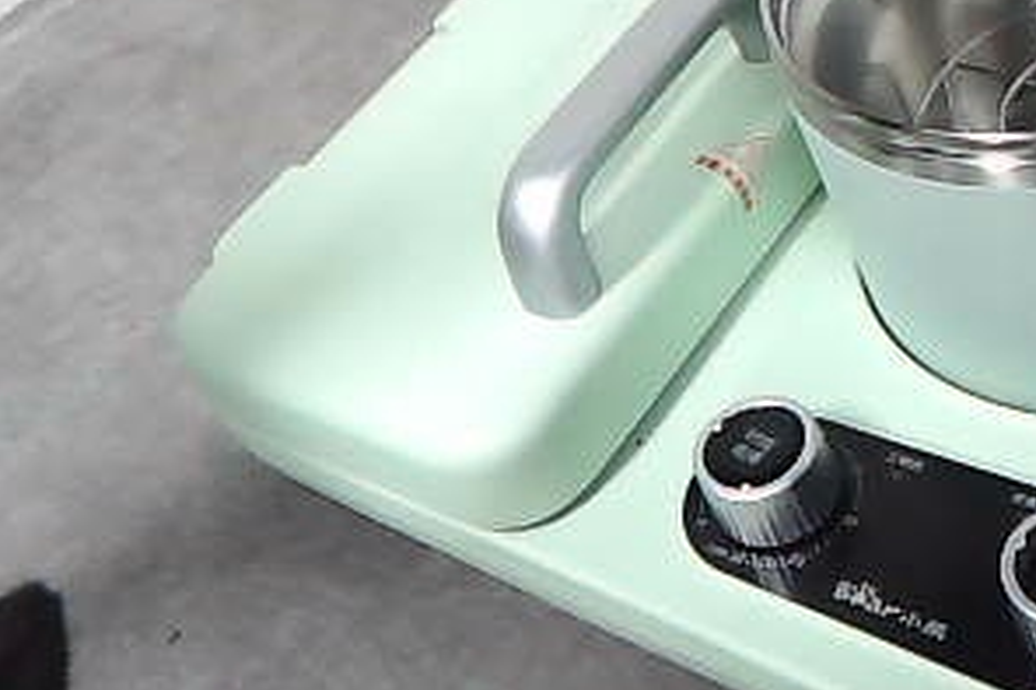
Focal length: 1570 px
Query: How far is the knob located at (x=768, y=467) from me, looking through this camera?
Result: 38.2 centimeters
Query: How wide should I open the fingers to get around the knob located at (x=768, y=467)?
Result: 3.2 centimeters
